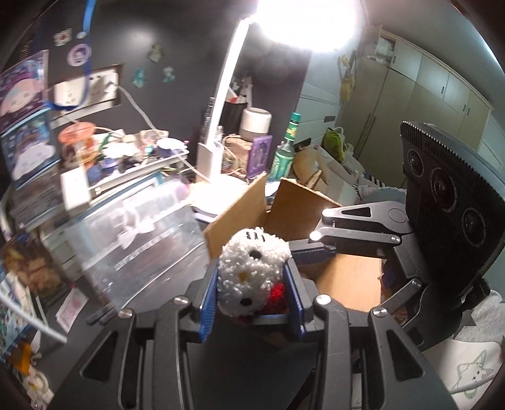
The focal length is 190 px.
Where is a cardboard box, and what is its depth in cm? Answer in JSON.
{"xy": [349, 278], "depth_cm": 22.1}
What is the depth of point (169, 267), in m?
0.314
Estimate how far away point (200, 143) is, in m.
0.428
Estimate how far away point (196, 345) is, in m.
0.235
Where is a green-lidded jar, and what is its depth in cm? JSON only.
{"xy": [284, 153], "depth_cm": 48.4}
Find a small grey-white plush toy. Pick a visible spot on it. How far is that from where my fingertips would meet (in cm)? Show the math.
Where the fingertips would meet: at (251, 263), depth ≈ 13.1 cm
Small grey-white plush toy: at (253, 258), depth ≈ 10.4 cm
Forward = object depth - fingertip depth = 10.4 - 13.1 = -2.7 cm
Right of the fingertips ≈ 0.1 cm
Down from the fingertips ≈ -1.0 cm
Total distance = √(forward² + right² + down²) = √((-2.7)² + 0.1² + (-1.0)²) = 2.9 cm
